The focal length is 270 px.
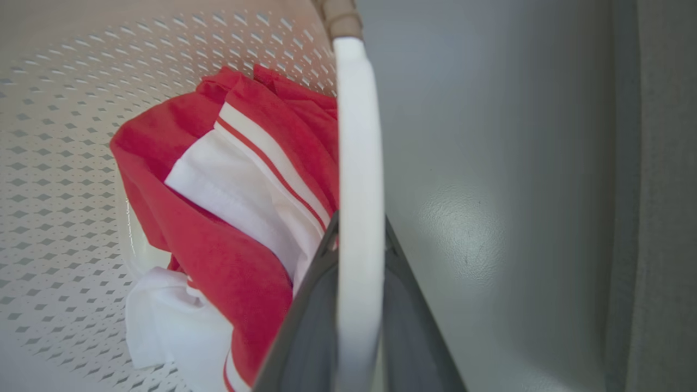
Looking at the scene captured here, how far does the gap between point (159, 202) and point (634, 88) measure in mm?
301

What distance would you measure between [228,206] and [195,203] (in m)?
0.02

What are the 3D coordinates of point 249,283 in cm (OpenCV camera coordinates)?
(-5.1, 4.6, 13.9)

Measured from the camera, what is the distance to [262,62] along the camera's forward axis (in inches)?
7.20

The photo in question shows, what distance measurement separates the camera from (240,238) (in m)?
0.15

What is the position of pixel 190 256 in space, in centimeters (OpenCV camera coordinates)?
(-8.4, 3.2, 14.1)

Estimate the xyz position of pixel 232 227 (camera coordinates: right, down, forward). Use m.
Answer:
(-0.068, 0.019, 0.157)

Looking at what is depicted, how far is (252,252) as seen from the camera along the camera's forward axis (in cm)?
15.0

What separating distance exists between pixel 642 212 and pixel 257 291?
0.740 feet

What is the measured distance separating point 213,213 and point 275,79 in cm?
10.0

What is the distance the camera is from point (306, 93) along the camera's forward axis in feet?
0.63

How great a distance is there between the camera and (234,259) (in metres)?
0.14

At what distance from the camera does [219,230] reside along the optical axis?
0.491 ft

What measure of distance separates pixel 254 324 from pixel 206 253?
0.146 feet

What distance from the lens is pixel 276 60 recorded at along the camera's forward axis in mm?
177

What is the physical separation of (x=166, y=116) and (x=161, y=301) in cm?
12.2

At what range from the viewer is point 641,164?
155 mm

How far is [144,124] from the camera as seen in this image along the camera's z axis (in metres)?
0.17
